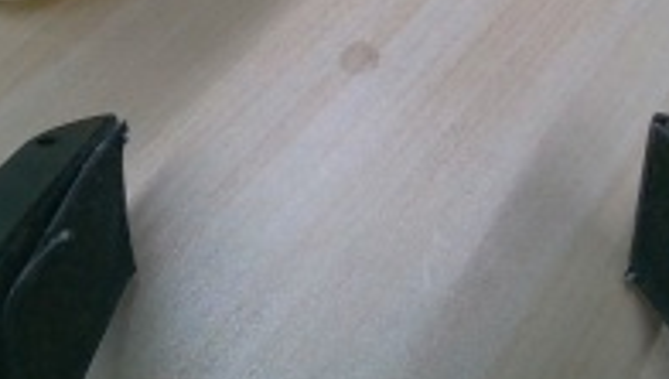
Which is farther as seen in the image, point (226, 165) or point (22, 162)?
point (226, 165)

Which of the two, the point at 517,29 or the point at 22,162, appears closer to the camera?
the point at 22,162

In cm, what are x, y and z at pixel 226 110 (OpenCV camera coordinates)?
(-1.7, -1.2, 11.6)

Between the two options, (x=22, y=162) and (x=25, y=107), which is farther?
(x=25, y=107)

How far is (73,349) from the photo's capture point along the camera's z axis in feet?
0.244

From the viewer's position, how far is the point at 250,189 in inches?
4.37

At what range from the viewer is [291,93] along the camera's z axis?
0.117m

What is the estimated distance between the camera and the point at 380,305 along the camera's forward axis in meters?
0.105

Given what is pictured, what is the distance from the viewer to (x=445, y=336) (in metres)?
0.104

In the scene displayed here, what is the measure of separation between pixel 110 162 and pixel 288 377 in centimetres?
3.8

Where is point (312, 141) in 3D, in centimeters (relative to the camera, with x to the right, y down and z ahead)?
(-0.4, -0.8, 11.4)

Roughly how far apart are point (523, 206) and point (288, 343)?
0.131ft

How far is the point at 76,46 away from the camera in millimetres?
119

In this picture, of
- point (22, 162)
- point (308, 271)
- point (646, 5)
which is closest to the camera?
point (22, 162)

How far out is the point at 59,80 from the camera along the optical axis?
0.117 metres

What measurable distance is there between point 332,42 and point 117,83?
3.6cm

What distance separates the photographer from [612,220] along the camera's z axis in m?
0.111

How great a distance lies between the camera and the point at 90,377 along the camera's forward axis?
0.327ft

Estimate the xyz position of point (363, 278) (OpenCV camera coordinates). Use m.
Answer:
(0.004, 0.012, 0.106)

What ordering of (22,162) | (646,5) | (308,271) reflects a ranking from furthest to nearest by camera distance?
(646,5)
(308,271)
(22,162)

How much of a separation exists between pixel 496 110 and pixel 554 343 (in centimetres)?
3.6

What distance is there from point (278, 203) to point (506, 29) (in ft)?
0.161
